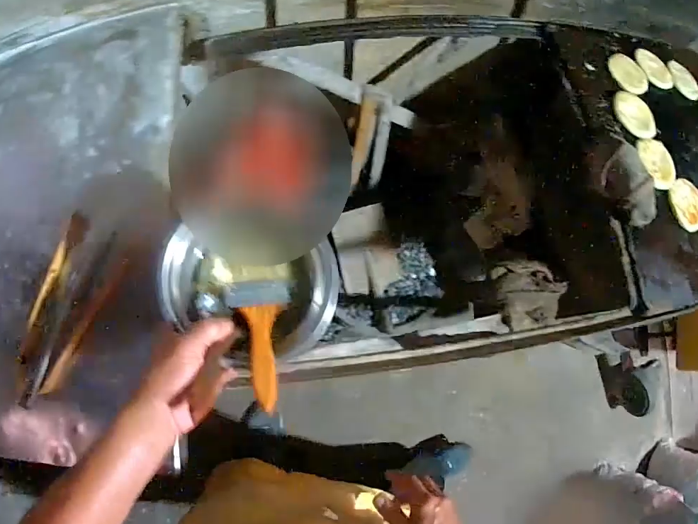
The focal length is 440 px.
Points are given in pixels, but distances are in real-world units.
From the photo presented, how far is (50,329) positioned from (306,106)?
2.548ft

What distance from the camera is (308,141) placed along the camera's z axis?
1.062 metres

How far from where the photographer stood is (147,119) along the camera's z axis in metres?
0.596

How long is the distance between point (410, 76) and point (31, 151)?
2.524 feet

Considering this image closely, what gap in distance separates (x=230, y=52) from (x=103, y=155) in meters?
0.328

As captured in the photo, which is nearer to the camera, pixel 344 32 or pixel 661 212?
pixel 661 212

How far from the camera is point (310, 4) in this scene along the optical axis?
71.4 centimetres

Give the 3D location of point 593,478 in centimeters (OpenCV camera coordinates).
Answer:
(88.4, 71.3, 119.5)

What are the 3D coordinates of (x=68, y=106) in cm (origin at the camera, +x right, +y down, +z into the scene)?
(-46.1, -27.4, 59.2)

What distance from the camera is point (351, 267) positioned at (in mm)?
1176

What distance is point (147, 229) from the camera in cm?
56.7

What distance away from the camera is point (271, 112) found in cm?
101.4

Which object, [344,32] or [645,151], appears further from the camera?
[344,32]

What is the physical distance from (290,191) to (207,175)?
0.208 metres

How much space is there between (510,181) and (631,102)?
0.391m

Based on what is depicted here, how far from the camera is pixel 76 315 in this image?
514 millimetres

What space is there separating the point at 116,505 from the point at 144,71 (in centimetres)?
63.0

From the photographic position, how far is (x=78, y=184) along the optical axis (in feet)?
1.862

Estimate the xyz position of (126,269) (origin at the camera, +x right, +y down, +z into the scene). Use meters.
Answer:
(-0.304, 0.010, 0.544)

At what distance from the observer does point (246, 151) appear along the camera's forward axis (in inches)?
39.54
